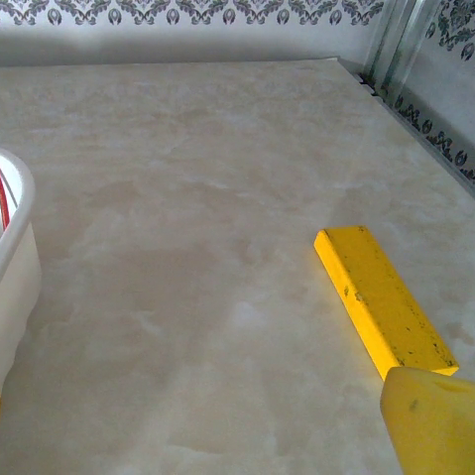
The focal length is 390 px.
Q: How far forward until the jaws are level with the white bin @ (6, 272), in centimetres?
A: That'd be 6 cm.
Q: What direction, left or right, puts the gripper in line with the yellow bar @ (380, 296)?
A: That's right.
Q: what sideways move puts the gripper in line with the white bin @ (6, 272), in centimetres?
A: My estimate is 7 cm left.
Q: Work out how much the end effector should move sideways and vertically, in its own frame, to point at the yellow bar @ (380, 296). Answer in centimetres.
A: You'd move 9 cm right and 4 cm down.
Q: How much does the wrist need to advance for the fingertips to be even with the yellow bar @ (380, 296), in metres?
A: 0.09 m ahead.
